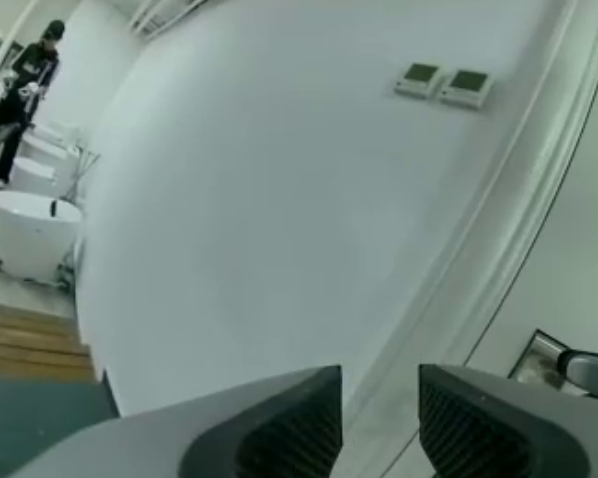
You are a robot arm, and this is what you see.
I'd like the distance from the camera to pixel (x=188, y=214). (Unit: cm) 94.0 cm.
In this picture, how far from the camera is pixel (x=199, y=76) (cm)? 138.6 cm.
Estimate depth: pixel (x=420, y=103). (Unit: cm) 47.9 cm.
